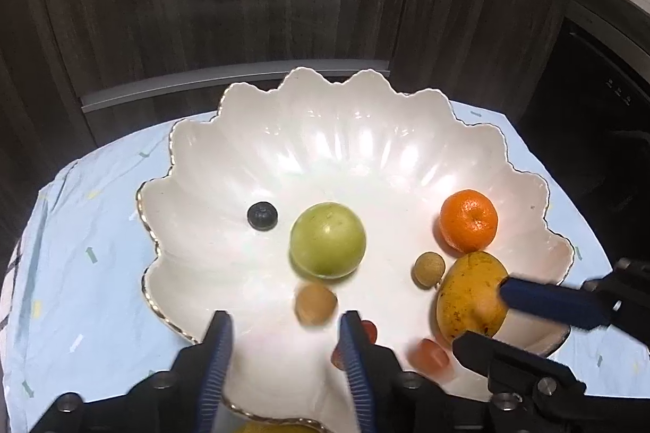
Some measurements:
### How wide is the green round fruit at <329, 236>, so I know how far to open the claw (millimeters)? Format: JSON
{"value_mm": 46}

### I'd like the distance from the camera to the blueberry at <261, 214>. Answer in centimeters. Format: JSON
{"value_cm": 23.0}

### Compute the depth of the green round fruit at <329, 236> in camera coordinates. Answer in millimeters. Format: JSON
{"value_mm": 186}

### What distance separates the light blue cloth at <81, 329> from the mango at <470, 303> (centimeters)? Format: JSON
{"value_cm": 25.1}

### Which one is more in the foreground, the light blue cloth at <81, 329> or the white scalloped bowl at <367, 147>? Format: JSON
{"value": "light blue cloth"}

